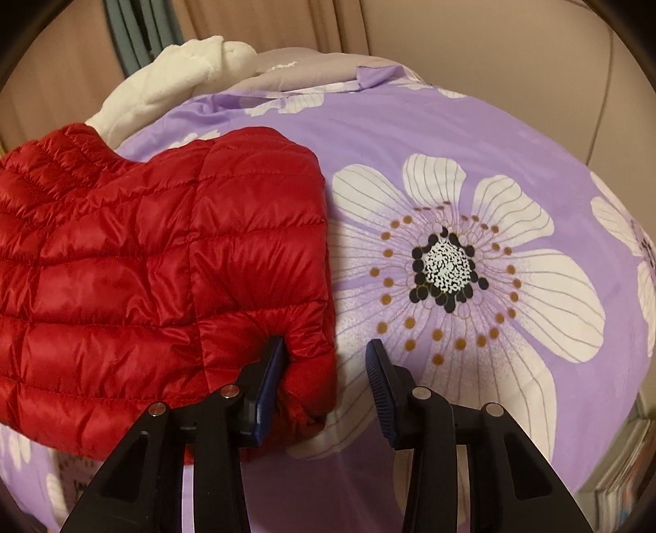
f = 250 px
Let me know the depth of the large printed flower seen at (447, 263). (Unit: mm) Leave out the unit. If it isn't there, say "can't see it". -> 131
